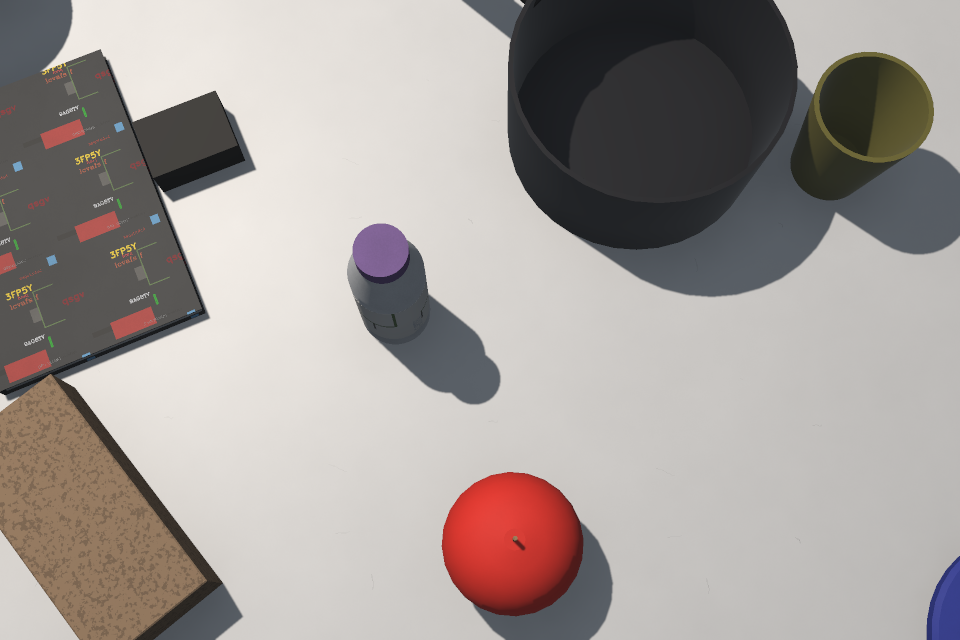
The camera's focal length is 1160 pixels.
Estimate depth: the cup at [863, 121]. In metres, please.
0.745
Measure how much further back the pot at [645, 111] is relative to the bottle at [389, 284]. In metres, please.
0.141
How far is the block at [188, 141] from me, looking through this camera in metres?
0.742
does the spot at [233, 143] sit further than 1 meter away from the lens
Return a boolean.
False
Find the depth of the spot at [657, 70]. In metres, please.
0.780
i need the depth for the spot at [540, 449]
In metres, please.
0.721
